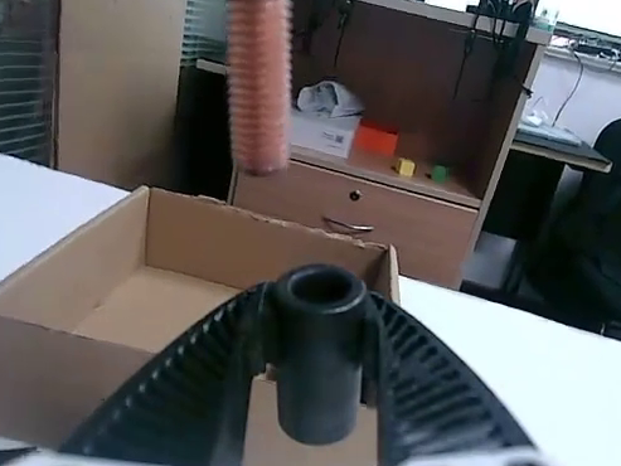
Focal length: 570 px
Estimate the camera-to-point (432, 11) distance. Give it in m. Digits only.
0.949
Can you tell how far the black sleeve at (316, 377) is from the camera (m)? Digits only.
0.119
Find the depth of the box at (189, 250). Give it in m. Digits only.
0.328
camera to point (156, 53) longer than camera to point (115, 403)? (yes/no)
yes
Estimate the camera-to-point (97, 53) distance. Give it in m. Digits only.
0.947
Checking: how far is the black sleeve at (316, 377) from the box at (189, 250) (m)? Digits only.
0.222
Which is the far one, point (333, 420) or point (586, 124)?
point (586, 124)
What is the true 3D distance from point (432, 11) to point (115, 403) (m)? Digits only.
0.976
